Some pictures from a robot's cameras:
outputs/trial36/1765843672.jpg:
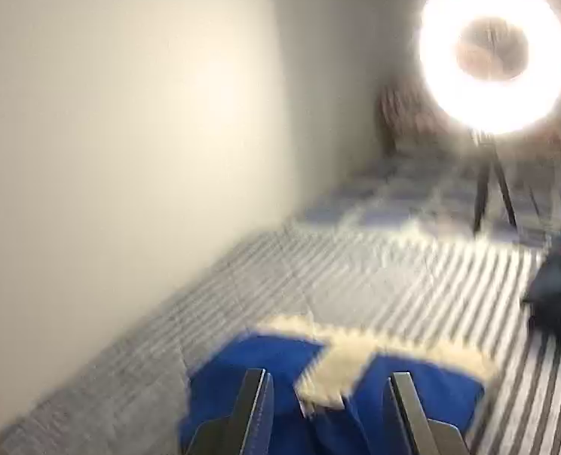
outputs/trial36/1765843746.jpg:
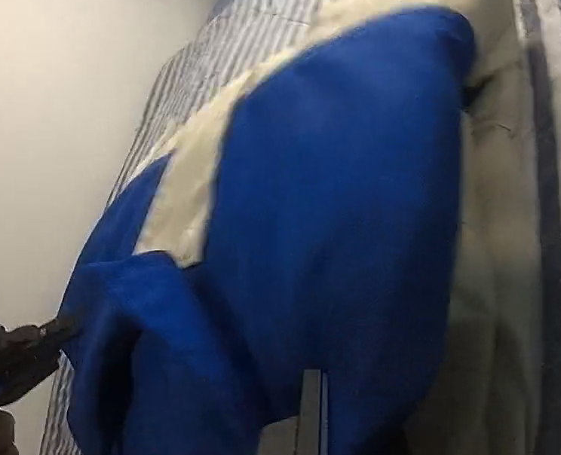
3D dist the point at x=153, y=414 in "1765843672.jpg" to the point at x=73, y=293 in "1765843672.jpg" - 0.267 meters
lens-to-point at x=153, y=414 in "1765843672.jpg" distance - 0.535 meters
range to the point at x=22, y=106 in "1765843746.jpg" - 0.578 meters
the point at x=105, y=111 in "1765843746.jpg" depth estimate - 0.664 meters
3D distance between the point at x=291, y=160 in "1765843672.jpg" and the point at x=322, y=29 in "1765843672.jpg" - 0.394 meters
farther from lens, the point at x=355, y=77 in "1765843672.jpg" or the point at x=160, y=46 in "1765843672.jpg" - The point at x=355, y=77 in "1765843672.jpg"
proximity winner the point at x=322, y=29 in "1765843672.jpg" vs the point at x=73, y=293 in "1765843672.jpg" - The point at x=73, y=293 in "1765843672.jpg"
